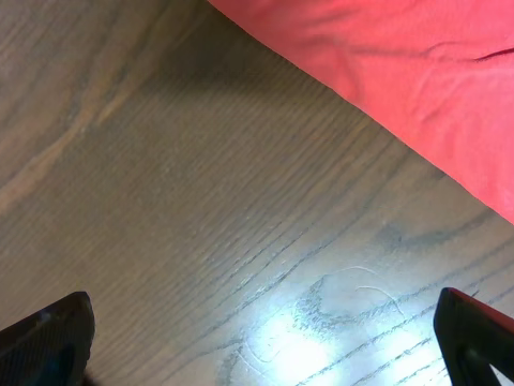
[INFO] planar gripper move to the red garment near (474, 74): 13.0 cm right and 4.9 cm up.
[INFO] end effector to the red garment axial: 15.1 cm.
